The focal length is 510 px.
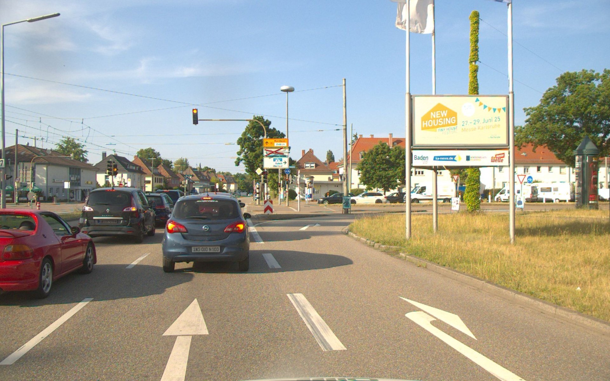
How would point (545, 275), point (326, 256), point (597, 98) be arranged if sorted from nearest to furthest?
point (545, 275) < point (326, 256) < point (597, 98)

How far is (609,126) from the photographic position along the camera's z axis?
5526cm

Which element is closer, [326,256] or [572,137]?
[326,256]

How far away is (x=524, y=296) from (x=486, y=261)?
3.32 m

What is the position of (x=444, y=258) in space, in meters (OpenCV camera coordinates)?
(3.02, 1.53, 11.48)

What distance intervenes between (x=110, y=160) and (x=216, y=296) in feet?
112

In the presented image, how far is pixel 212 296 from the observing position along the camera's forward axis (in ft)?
25.3

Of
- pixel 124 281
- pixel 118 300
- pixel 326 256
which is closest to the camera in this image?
pixel 118 300

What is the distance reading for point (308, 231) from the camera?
21294mm

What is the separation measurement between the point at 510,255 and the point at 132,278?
8.82 m

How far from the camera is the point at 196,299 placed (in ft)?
24.3

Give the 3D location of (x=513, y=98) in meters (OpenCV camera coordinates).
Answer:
(6.30, -2.63, 15.90)

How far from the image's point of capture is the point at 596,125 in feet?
181

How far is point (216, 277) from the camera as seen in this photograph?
31.0ft

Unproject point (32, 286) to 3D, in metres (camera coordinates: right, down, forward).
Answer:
(-3.72, 1.27, 6.88)

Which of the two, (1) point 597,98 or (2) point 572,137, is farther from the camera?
(2) point 572,137

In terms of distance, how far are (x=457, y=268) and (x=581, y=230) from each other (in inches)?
457

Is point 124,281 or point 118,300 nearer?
point 118,300

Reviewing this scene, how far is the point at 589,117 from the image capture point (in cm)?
5348

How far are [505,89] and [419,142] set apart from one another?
3101 mm

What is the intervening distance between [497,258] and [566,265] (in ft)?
4.75

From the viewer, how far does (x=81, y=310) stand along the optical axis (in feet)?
22.1

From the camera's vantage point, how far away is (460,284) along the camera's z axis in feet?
30.5
